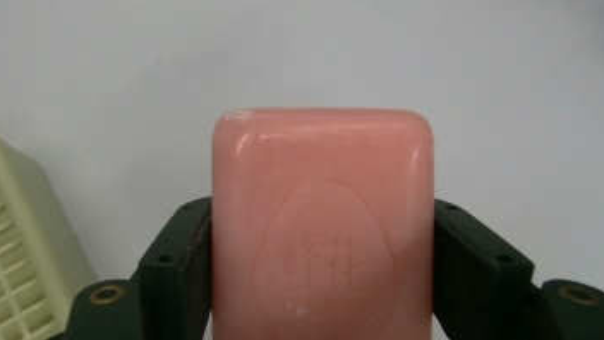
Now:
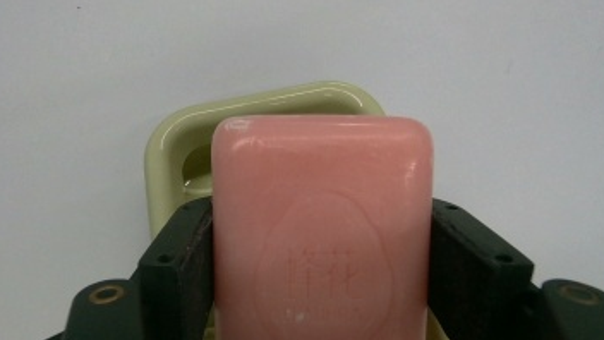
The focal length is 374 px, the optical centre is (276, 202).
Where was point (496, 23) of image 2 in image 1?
[146, 27]
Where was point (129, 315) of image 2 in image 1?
on the gripper
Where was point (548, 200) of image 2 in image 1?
[196, 162]
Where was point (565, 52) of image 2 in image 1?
[204, 37]
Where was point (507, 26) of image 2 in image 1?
[155, 28]
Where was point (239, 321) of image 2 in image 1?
moved
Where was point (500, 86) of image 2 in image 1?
[151, 80]
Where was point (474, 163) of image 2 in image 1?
[133, 151]
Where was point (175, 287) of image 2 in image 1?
on the gripper
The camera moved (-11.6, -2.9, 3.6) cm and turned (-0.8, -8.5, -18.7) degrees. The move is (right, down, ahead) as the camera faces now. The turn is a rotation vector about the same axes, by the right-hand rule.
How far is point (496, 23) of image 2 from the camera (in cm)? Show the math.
Match in image 1: (146, 27)
Lens distortion: small
Without the rotation = (146, 27) rotated by (0.8, 8.5, 18.7) degrees = (265, 3)
Shift in x = 265 - 496 = -231 px
Pixels from centre = 265 - 276 = -11 px
Depth = (focal length × move right - pixels from centre × move ahead) / shift = (374 × (-11.6) - (-11) × 3.6) / (-231) = (-4338.4 - (-39.6)) / (-231) = -4298.8 / (-231) = 18.6 cm
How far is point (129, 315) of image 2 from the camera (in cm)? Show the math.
Match in image 1: it moves with the camera, so can't triangulate
Depth by eye ≈ 6.1 cm
